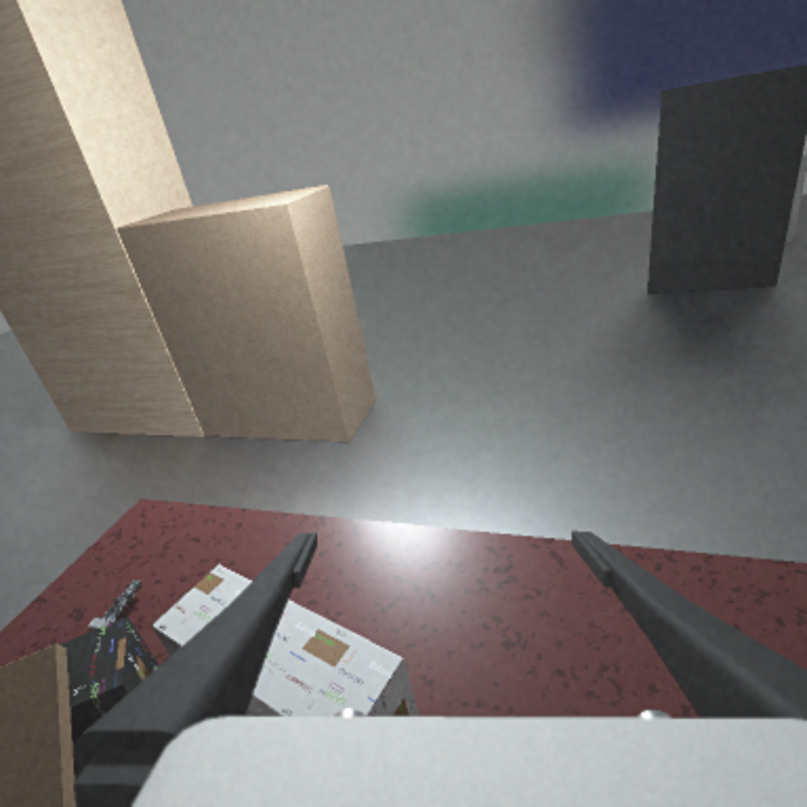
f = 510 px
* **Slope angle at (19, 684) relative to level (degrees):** 25
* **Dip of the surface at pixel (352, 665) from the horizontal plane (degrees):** 0
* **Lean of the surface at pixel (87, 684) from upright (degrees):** 90
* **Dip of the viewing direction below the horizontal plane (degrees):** 29
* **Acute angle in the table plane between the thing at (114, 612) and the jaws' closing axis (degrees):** 78
